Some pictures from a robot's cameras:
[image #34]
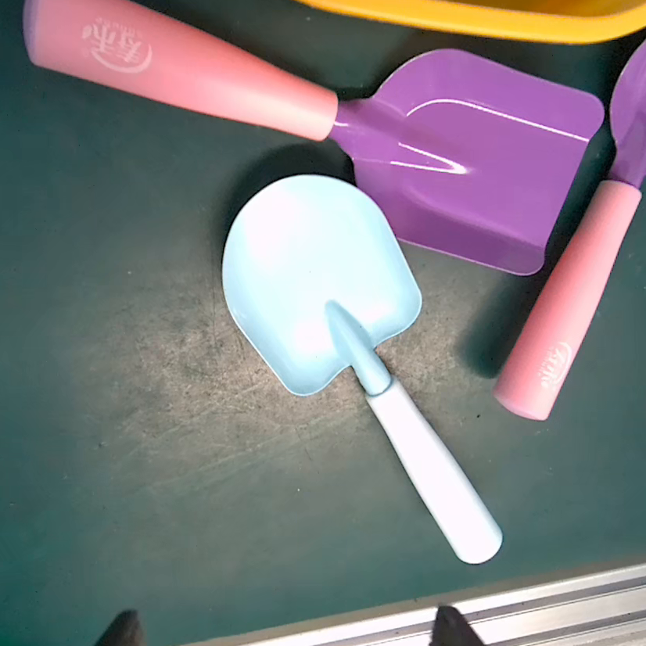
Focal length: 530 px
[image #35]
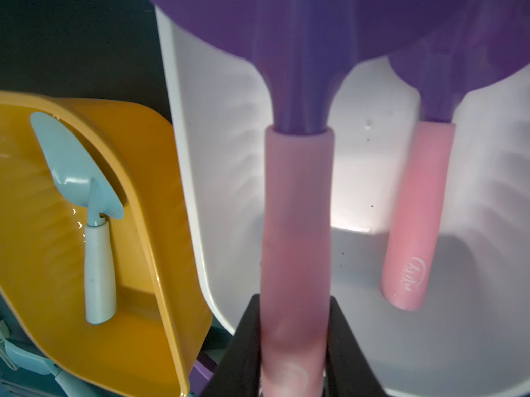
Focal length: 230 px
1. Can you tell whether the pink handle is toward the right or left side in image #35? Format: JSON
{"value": "right"}
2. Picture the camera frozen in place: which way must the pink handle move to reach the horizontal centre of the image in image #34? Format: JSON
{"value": "right"}
